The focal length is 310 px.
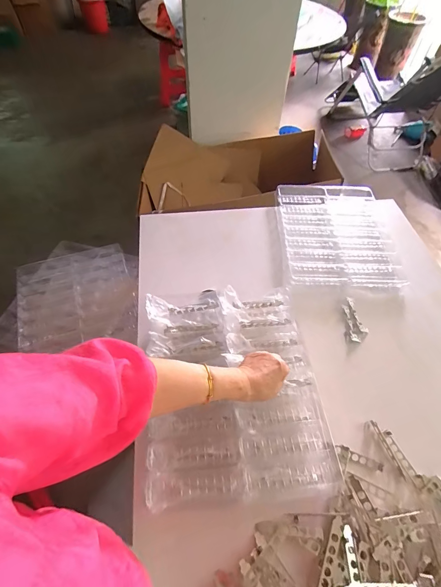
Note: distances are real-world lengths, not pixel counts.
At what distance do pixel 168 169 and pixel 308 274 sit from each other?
1.08 metres

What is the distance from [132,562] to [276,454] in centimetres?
29.9

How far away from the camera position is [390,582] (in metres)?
0.52

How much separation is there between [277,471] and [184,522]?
184 mm

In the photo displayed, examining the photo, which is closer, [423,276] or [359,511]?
[359,511]

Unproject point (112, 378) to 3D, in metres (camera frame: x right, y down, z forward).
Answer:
(-0.126, 0.098, 0.361)

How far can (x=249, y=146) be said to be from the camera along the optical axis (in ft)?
5.43

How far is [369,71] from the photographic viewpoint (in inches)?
87.32

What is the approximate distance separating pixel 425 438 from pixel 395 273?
0.44 m

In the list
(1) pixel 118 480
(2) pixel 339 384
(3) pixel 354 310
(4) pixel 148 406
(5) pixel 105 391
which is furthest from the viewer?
(1) pixel 118 480

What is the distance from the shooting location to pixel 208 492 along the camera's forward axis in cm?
55.0

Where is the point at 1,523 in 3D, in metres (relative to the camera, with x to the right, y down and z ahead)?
(-0.139, 0.146, 0.198)

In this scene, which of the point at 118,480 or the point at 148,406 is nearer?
the point at 148,406

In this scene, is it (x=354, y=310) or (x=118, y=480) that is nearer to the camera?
(x=354, y=310)

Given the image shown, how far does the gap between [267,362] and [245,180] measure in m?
1.43

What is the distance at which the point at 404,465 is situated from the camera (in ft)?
2.08

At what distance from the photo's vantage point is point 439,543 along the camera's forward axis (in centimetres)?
55.4

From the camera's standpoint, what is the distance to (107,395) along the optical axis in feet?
1.17

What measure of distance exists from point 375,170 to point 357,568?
2.44 meters

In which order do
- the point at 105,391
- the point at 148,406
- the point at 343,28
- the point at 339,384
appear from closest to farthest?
the point at 105,391
the point at 148,406
the point at 339,384
the point at 343,28

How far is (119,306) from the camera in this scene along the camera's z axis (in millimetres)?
1014

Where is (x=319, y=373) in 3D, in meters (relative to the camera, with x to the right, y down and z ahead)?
(0.242, 0.196, 0.760)

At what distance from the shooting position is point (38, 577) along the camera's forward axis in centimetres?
19.6
